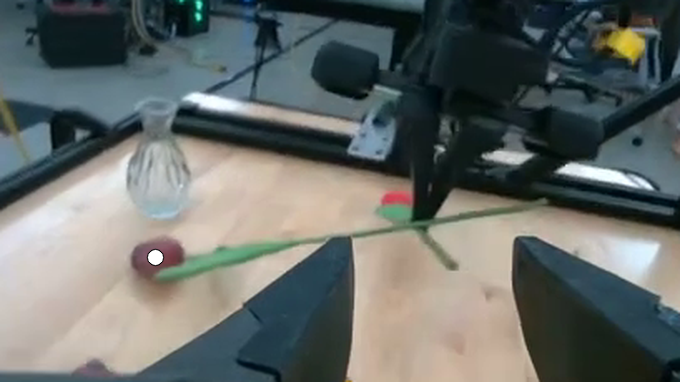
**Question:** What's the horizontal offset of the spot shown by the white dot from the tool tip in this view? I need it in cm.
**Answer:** Left 19.6 centimeters

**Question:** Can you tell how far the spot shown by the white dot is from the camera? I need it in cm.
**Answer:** 43.5 centimeters

